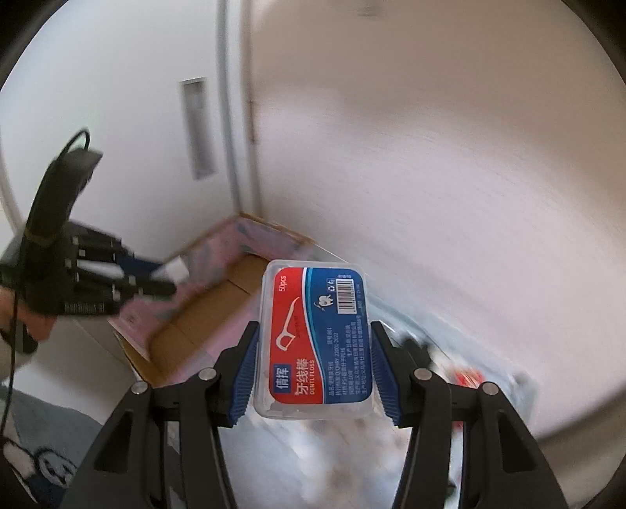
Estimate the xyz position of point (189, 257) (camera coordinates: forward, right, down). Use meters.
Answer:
(0.352, -0.197, -0.016)

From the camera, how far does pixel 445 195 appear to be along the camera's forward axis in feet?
0.808

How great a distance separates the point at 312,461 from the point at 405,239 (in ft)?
1.062

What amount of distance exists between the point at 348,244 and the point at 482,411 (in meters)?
0.366

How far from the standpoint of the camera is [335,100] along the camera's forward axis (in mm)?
269

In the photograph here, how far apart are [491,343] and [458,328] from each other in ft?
0.218

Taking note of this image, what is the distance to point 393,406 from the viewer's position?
72mm

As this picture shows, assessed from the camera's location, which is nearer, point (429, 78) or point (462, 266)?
point (429, 78)

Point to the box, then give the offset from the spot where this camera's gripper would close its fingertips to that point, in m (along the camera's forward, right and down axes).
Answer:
(219, 309), offset (0.261, -0.161, 0.035)

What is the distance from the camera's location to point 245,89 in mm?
335

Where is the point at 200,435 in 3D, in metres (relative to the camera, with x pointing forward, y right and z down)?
(0.049, -0.031, 0.046)

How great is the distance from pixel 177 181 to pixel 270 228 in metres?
0.198

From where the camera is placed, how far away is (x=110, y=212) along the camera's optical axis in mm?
291

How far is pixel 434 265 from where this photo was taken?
309mm

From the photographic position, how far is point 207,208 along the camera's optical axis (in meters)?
0.446

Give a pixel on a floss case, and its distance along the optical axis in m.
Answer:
(313,341), 0.105 m

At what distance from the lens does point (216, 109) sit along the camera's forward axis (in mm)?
343

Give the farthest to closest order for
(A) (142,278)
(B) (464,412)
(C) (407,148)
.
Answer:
(C) (407,148)
(A) (142,278)
(B) (464,412)

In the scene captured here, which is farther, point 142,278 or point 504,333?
point 504,333
